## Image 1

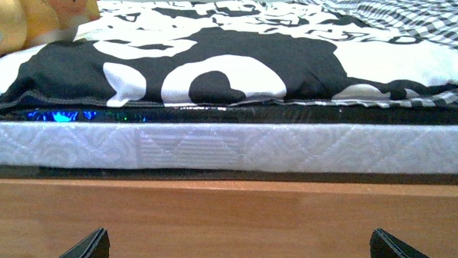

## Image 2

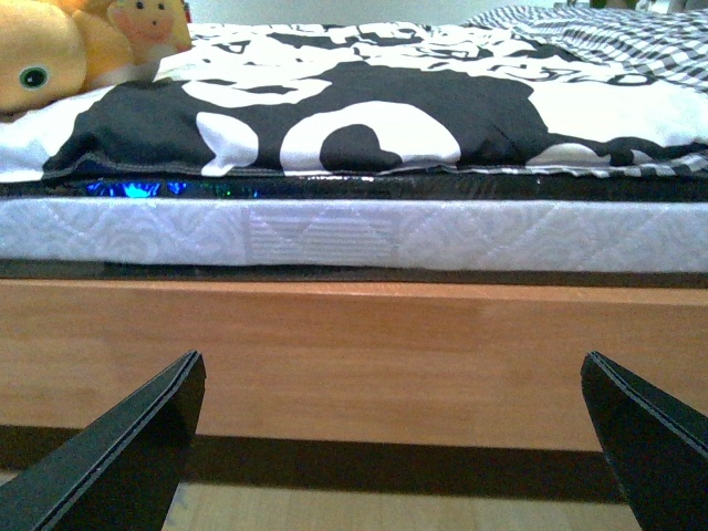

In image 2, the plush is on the left.
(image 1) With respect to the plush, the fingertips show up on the right side of the frame.
